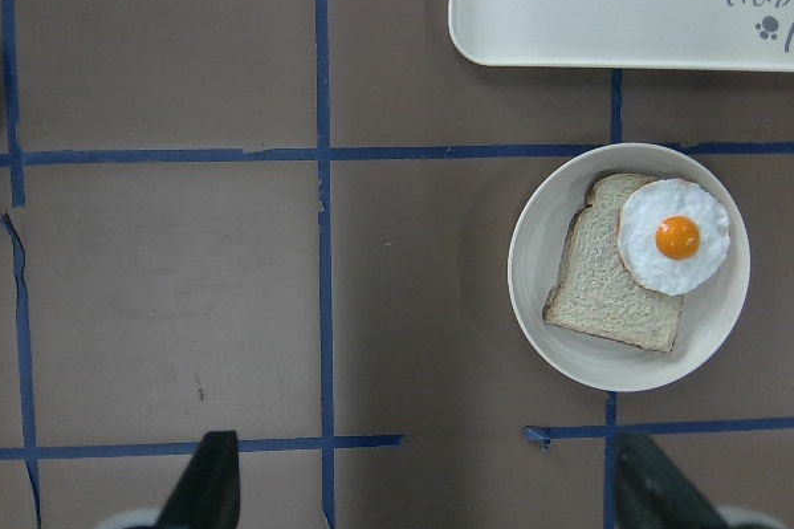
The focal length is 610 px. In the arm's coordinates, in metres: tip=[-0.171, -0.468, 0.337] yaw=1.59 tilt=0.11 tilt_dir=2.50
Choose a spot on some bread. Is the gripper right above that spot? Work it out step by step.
Bread: at (595, 297)
Going straight down, the gripper lands at: (364, 287)
Error right in the image ≈ 0.183 m
Error up in the image ≈ -0.011 m
Image right, in the arm's axes = (cos(yaw), sin(yaw)) = (cos(1.59), sin(1.59)) = (-0.019, 1.000)
Image up, in the arm's axes = (-sin(yaw), cos(yaw)) = (-1.000, -0.019)
Move = error right × image right + error up × image up = 0.183 × (-0.019, 1.000) + (-0.011) × (-1.000, -0.019) = (0.008, 0.183) m
New position = tip + move = (-0.171, -0.468) + (0.008, 0.183) = (-0.163, -0.285) m
Length of the move = √(0.008² + 0.183²) = 0.183 m
Lined up (within 0.02 m)? 0.183 ≥ 0.02, so no
